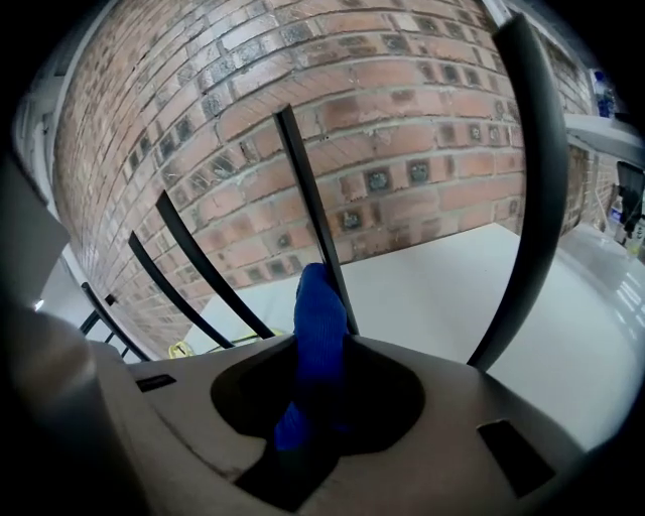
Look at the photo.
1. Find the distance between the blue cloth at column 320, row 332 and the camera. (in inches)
About 3.4 in
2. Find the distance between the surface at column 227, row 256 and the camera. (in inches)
About 13.3 in
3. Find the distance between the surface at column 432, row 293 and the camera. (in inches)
About 7.9 in
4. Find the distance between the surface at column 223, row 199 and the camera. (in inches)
About 10.5 in
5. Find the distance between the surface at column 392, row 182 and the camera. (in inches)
About 9.6 in
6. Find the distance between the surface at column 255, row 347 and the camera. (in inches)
About 3.1 in
